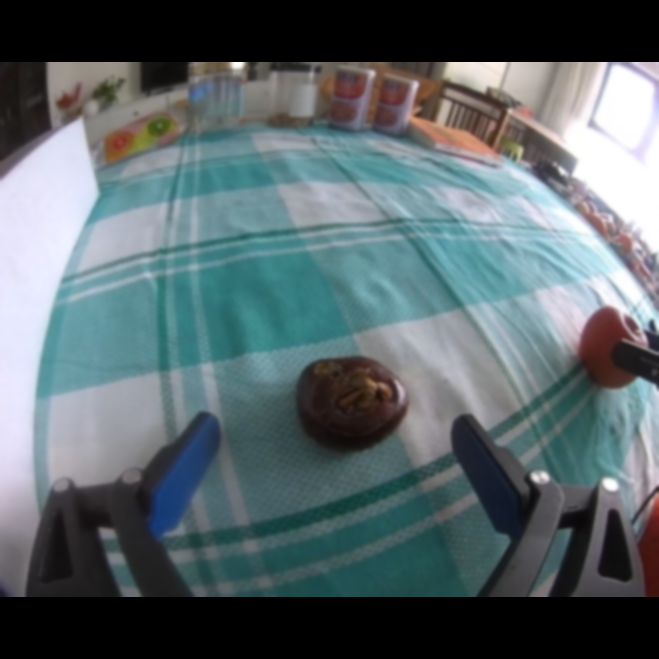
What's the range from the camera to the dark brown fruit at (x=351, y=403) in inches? approx. 4.1 inches
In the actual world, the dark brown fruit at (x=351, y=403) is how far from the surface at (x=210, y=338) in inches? approx. 3.1 inches
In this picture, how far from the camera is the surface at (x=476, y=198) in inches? approx. 11.9 inches
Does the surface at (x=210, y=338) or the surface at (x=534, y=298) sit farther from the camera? the surface at (x=534, y=298)
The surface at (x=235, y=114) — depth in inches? approx. 12.9 inches
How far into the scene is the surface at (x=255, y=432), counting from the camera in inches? approx. 4.5 inches
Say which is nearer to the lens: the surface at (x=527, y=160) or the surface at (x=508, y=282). the surface at (x=508, y=282)
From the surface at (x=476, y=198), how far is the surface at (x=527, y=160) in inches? approx. 127.7 inches
